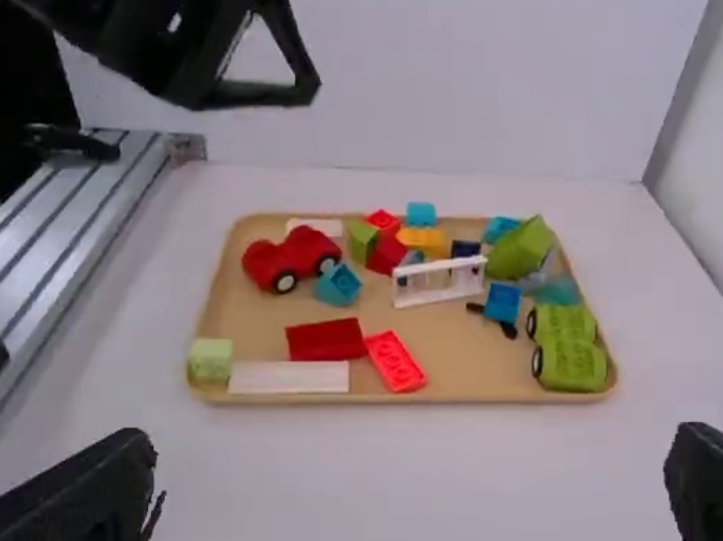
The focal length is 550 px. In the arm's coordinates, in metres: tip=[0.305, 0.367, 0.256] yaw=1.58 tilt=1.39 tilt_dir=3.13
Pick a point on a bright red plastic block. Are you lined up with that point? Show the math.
Bright red plastic block: at (403, 375)
Spot straight below the gripper: below the image
Offset right in the image ≈ 0.015 m
Offset up in the image ≈ 0.259 m
Image right, in the arm's axes = (cos(yaw), sin(yaw)) = (cos(1.58), sin(1.58)) = (-0.009, 1.000)
Image up, in the arm's axes = (-sin(yaw), cos(yaw)) = (-1.000, -0.009)
Move = offset right × image right + offset up × image up = 0.015 × (-0.009, 1.000) + 0.259 × (-1.000, -0.009) = (-0.259, 0.013) m
New position = tip + move = (0.305, 0.367) + (-0.259, 0.013) = (0.046, 0.380) m
Length of the move = √((-0.259)² + 0.013²) = 0.259 m
Lined up (within 0.02 m)? 0.259 ≥ 0.02, so no
